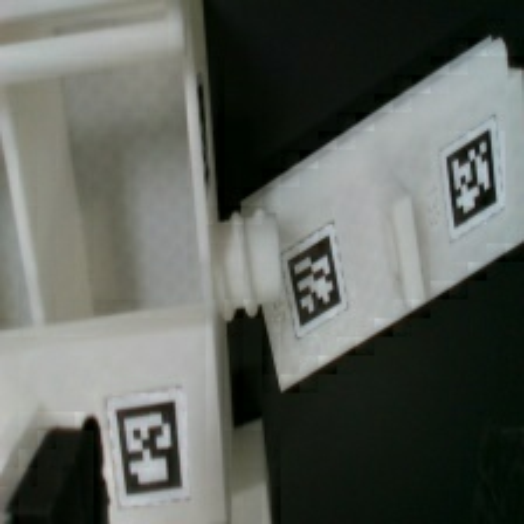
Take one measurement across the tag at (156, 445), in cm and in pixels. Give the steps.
Actual size ~ 2.5 cm
Edges: (111, 451), (183, 443)
Size in the image = sqrt((183 - 111)**2 + (451 - 443)**2) = 72 px
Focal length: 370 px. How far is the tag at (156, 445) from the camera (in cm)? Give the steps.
Depth = focal length * actual size / size in the image = 370 * 2.5 / 72 = 12.8 cm
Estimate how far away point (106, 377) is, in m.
0.124
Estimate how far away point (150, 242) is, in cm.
17.3
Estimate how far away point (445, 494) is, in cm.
21.1
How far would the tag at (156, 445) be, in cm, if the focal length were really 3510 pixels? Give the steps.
Depth = focal length * actual size / size in the image = 3510 * 2.5 / 72 = 121.9 cm
